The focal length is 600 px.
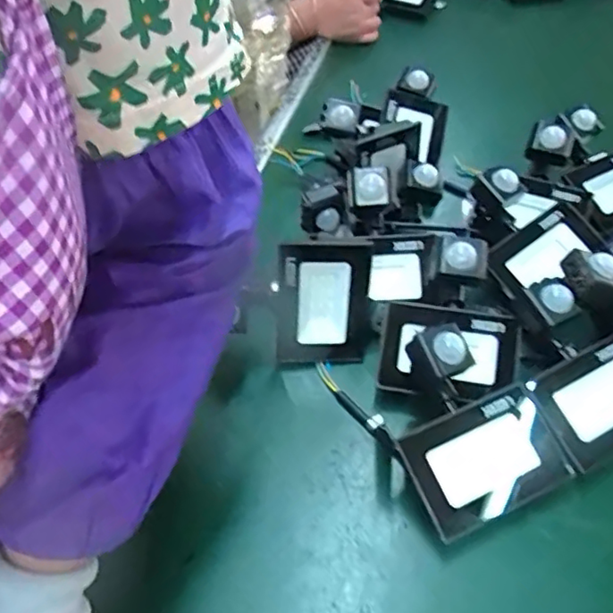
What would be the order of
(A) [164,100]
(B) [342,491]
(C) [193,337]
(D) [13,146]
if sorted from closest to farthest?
(D) [13,146] < (A) [164,100] < (C) [193,337] < (B) [342,491]

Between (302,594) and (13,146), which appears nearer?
(13,146)

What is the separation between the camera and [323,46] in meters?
0.937

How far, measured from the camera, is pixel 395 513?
1.403ft

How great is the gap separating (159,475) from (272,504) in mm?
123

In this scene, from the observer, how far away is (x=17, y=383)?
0.735 feet

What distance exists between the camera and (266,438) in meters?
0.468

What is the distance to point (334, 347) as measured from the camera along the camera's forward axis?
0.511 metres

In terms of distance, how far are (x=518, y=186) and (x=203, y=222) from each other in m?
0.353

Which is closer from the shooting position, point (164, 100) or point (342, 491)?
point (164, 100)

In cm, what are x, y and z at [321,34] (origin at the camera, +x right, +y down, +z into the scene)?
(2.3, -42.6, 94.3)

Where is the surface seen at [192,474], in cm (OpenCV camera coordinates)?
(-8.5, 12.5, 45.2)

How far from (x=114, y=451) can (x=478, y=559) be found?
25.1cm

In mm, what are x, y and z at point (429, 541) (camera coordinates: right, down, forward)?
(84, 162, 413)

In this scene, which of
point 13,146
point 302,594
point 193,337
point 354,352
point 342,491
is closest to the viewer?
point 13,146

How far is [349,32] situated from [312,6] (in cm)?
7.2

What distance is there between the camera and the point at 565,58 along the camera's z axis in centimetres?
107.2

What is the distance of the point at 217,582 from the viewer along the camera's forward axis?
0.399m

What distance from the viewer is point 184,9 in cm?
24.2

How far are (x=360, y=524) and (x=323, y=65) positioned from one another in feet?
2.422

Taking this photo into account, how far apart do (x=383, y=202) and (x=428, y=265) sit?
6.8 centimetres

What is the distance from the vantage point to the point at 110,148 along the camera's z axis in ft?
0.823

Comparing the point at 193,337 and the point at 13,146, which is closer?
the point at 13,146
